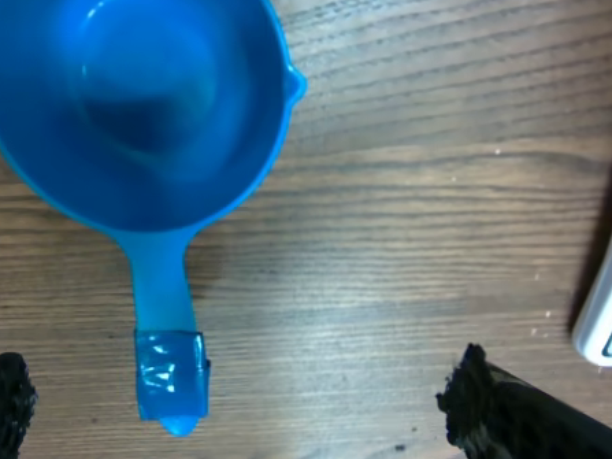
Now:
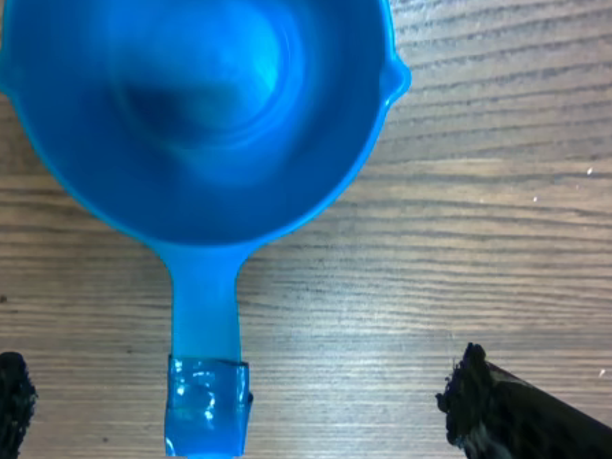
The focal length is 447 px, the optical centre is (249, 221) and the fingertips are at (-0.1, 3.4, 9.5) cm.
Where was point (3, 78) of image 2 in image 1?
out of view
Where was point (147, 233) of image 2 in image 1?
[108, 224]
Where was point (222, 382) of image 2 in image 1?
[181, 351]
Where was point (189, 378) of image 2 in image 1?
[151, 349]
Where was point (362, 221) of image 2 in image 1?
[304, 207]
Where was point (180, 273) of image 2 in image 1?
[136, 257]
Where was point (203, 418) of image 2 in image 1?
[167, 383]
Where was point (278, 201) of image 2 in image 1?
[219, 192]
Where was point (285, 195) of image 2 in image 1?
[224, 186]
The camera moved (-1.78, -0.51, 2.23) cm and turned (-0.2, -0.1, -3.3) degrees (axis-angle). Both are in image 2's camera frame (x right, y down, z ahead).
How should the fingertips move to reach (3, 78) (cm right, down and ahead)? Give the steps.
Same point in image 1: out of view, so can't triangulate
Depth by eye ≈ 9.9 cm
Right of the camera = (x - centre x) * depth / focal length = (3 - 249) * 9.9 / 447 = -5.4 cm
Down from the camera = (y - centre y) * depth / focal length = (78 - 221) * 9.9 / 447 = -3.2 cm
From the fingertips = (right, down, depth) - fingertips = (-5.4, -3.2, 9.9) - (-0.1, 3.4, 9.5) = (-5.3, -6.6, 0.4) cm
If I closed now, would that point be between the fingertips? no
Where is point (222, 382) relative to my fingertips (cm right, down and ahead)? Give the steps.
Same point in image 1: (181, 351)
Lens distortion: small
Without the rotation = (181, 351) rotated by (0.2, 0.1, 3.3) degrees = (175, 345)
Shift in x = 175 - 222 = -47 px
Pixels from centre = 175 - 249 = -74 px
Depth = (focal length * move right - pixels from centre * move ahead) / shift = (447 * (-1.78) - (-74) * 2.23) / (-47) = (-795.66 - (-165.02)) / (-47) = -630.64 / (-47) = 13.4 cm
Right of the camera = (x - centre x) * depth / focal length = (222 - 249) * 13.4 / 447 = -0.8 cm
Down from the camera = (y - centre y) * depth / focal length = (382 - 221) * 13.4 / 447 = 4.8 cm
From the fingertips = (right, down, depth) - fingertips = (-0.8, 4.8, 13.4) - (-0.1, 3.4, 9.5) = (-0.7, 1.4, 3.9) cm
If I closed now, would that point be between the fingertips? no
